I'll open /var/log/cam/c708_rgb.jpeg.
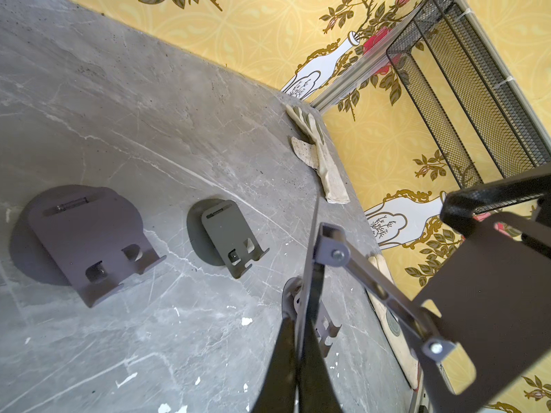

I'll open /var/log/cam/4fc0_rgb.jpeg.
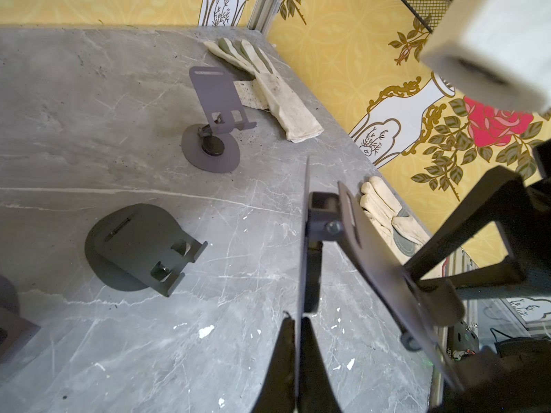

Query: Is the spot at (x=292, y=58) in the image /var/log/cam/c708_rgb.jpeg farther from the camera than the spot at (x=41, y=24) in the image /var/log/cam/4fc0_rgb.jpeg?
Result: Yep
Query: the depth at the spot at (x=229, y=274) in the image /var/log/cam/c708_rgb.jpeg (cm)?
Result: Around 28.8 centimetres
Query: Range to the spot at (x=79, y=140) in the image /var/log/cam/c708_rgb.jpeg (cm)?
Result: Around 23.4 centimetres
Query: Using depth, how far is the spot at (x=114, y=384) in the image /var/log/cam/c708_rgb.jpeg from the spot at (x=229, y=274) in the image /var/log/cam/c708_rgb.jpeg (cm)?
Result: Around 13.0 centimetres
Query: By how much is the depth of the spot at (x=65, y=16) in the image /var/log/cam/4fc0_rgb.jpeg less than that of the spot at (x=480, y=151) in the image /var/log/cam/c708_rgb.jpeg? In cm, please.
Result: 18.9 centimetres
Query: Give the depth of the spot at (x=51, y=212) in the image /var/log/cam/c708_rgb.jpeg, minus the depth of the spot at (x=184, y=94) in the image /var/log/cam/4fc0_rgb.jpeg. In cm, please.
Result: -18.0 centimetres
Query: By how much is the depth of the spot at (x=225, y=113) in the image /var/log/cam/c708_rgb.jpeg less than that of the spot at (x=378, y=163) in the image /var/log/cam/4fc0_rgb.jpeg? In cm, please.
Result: 20.5 centimetres
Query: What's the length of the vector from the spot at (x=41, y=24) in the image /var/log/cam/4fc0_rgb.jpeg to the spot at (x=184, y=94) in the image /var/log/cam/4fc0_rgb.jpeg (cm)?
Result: Around 17.7 centimetres
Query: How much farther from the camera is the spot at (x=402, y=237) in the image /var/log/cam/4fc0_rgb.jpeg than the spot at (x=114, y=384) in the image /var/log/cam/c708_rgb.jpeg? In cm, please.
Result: 26.9 centimetres
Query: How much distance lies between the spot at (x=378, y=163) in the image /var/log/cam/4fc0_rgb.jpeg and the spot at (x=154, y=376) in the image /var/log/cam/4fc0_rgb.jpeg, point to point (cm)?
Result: Around 60.0 centimetres
